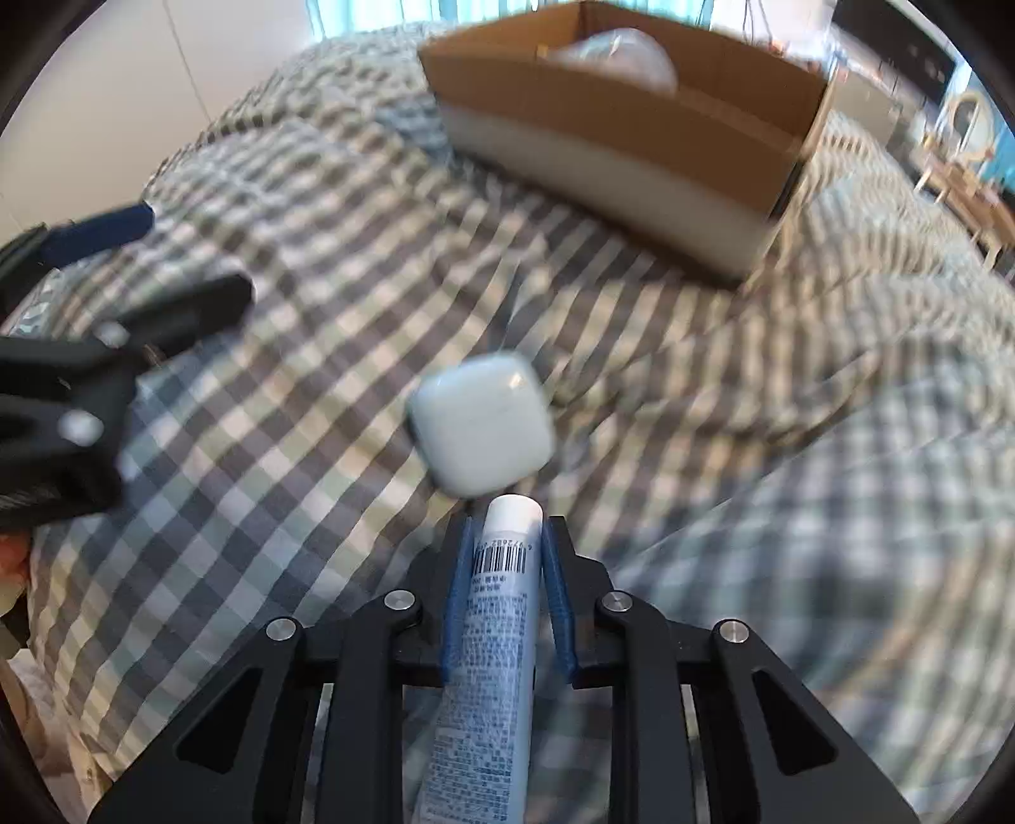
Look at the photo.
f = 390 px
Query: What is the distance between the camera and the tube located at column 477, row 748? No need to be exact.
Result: 62 mm from the camera.
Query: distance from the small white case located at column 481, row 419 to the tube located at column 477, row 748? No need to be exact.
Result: About 109 mm apart.
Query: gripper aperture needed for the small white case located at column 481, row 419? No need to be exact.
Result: That'd be about 53 mm.
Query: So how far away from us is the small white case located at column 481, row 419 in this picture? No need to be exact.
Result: That's 145 mm.
